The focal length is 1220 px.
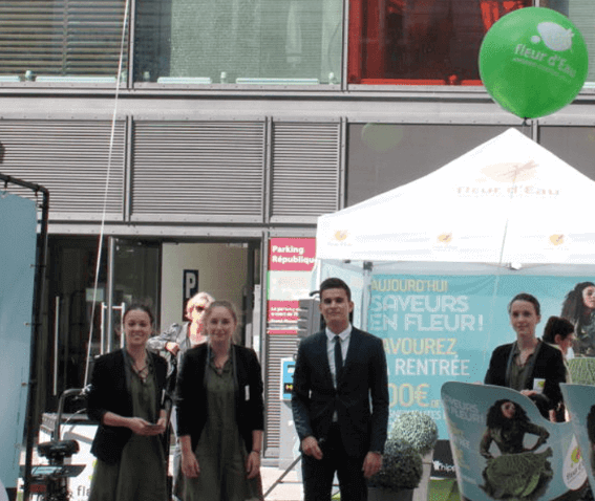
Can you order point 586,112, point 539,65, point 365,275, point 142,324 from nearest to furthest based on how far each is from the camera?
point 142,324, point 539,65, point 365,275, point 586,112

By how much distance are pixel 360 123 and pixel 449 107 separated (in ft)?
3.49

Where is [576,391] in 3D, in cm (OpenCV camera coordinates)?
(111, 56, 485)

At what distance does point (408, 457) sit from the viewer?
7510 mm

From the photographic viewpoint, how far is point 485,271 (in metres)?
11.0

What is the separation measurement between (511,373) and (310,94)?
769 centimetres

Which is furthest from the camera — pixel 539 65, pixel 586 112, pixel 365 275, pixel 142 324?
pixel 586 112

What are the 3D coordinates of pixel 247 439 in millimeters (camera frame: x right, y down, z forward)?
(-290, 1094, 7092)

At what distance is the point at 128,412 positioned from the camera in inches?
277

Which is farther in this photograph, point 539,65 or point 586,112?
point 586,112

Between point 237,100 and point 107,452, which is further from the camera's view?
point 237,100

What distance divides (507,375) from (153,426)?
2124mm

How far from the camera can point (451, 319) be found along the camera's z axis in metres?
11.1

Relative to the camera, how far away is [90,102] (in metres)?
14.8

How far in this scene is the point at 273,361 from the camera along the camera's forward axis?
46.6 feet

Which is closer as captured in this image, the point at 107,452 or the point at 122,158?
the point at 107,452

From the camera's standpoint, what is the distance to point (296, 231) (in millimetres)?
14285

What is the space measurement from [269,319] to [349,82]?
298 centimetres

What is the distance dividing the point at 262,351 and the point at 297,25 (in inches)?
155

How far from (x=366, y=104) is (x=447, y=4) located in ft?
5.07

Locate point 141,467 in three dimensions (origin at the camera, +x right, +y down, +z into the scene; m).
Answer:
(-0.90, 1.25, 7.08)

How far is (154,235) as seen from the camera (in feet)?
47.8

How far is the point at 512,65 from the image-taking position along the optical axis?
8881 mm
